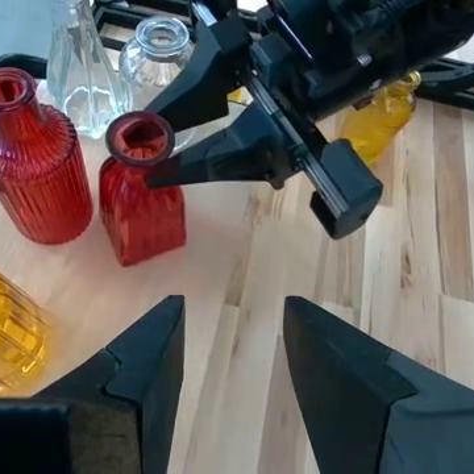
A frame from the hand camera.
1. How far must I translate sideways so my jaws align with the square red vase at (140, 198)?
0.047 meters left
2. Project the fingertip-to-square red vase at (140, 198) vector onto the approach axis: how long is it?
0.148 meters
